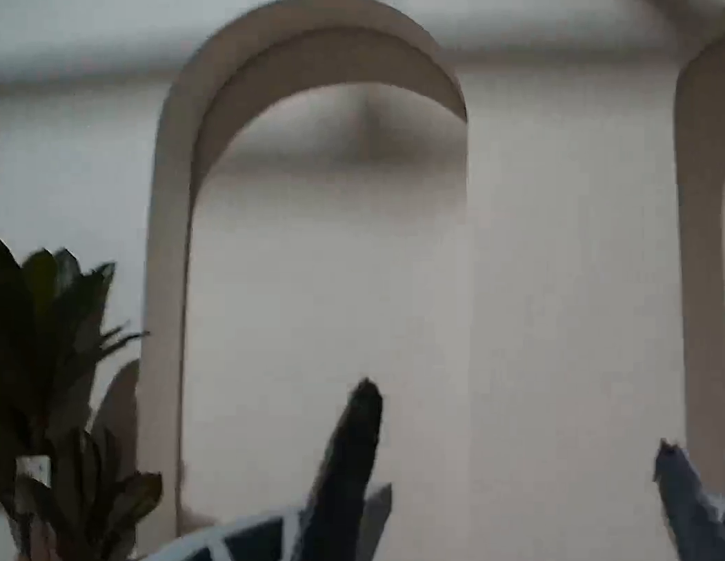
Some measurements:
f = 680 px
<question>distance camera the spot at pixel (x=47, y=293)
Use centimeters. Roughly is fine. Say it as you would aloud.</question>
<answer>One hundred fifty-two centimetres.</answer>
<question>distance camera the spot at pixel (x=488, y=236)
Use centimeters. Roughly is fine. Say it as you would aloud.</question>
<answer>One hundred fifty-four centimetres.</answer>
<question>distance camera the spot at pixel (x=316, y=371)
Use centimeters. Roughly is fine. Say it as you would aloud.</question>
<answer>One hundred eighty centimetres.</answer>
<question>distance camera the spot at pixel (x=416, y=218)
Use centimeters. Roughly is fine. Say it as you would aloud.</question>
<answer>One hundred seventy-nine centimetres.</answer>
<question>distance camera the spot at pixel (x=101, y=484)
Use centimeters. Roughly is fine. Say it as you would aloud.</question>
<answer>One hundred sixty-five centimetres.</answer>
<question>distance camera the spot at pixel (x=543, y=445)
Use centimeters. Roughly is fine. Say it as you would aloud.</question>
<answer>One hundred forty-three centimetres.</answer>
